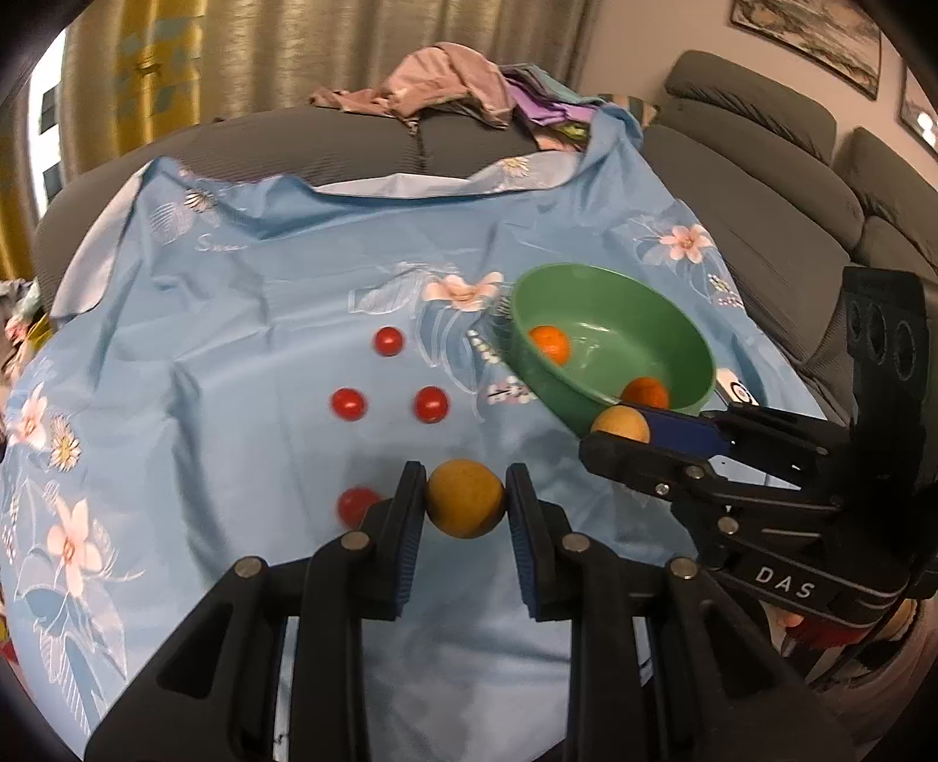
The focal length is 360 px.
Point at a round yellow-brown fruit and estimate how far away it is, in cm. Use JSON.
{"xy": [464, 493], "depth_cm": 10.4}
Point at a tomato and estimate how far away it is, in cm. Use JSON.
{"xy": [431, 403], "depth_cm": 28.1}
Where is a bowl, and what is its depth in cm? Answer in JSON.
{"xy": [623, 332], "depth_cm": 38.9}
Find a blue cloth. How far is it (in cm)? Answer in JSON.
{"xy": [177, 440], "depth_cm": 20.4}
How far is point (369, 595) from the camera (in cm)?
6.4
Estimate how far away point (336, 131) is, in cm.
47.4
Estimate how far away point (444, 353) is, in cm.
33.7
